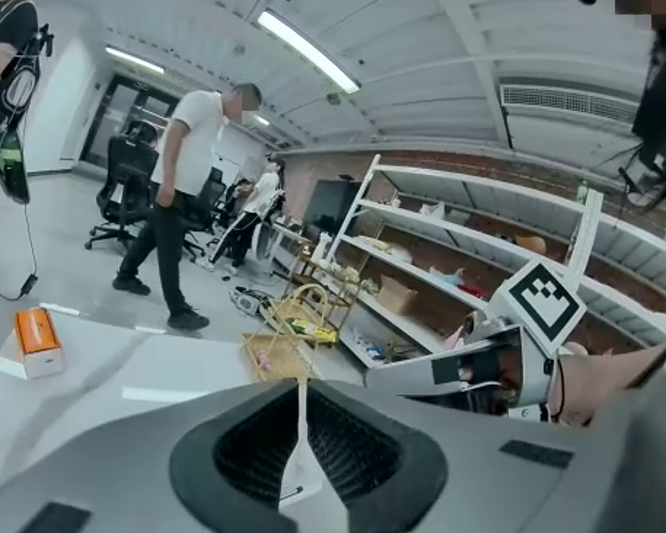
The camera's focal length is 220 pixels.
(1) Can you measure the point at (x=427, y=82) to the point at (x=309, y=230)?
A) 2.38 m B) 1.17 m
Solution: A)
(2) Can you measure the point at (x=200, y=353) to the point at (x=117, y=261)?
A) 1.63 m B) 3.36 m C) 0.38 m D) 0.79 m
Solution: A)
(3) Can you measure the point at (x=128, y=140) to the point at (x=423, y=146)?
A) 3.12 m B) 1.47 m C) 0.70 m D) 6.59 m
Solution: A)
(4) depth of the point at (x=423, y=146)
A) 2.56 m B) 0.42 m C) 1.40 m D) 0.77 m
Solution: A)
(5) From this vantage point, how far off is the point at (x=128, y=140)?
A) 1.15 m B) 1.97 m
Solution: A)
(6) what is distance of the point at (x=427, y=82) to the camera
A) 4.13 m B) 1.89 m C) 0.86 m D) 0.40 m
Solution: B)
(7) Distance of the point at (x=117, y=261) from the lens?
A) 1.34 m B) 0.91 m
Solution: A)
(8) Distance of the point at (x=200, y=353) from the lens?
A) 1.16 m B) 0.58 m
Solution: B)
